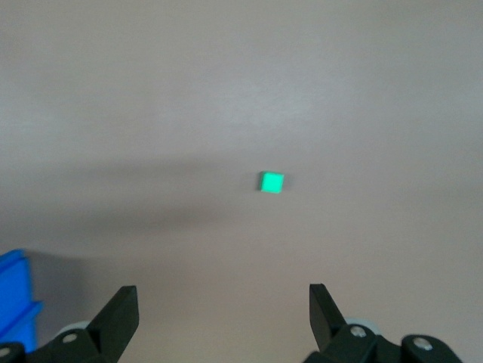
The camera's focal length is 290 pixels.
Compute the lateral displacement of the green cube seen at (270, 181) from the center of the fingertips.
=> About 0.067 meters to the right, I think.
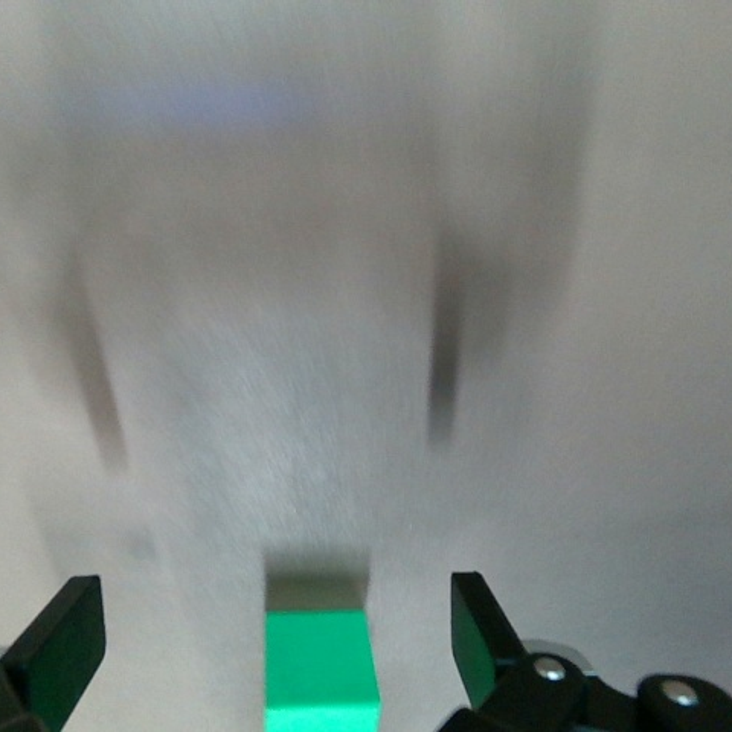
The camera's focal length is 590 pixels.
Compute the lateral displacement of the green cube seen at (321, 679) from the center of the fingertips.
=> About 0.012 meters to the right, I think.
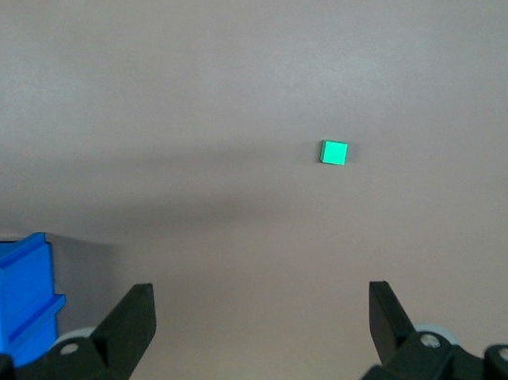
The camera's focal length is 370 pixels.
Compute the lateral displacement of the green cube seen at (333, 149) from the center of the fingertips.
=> About 0.092 meters to the right, I think.
